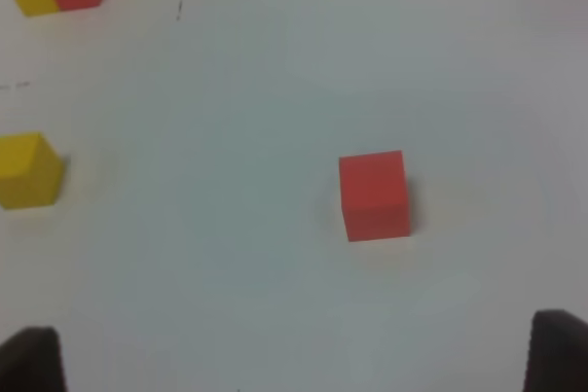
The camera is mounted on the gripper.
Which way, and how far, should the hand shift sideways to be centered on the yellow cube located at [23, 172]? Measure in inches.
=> For the yellow cube located at [23, 172]: 6.2 inches left.
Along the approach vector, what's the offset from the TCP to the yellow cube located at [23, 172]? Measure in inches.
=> 10.7 inches in the pointing direction.
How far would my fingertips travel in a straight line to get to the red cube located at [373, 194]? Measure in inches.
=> Around 9.0 inches, I'd say.
